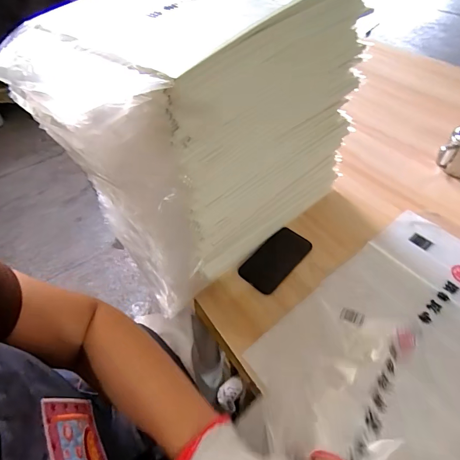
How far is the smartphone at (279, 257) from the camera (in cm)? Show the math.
Edges: (297, 234), (251, 285)
Physical span across the line of sight ≈ 13.8 cm
Span in the image = √((297 − 251)² + (285 − 234)²) = 69 px
Focal length ≈ 340 px
Depth = focal length × physical span / span in the image = 340 × 13.8 / 69 = 68.0 cm
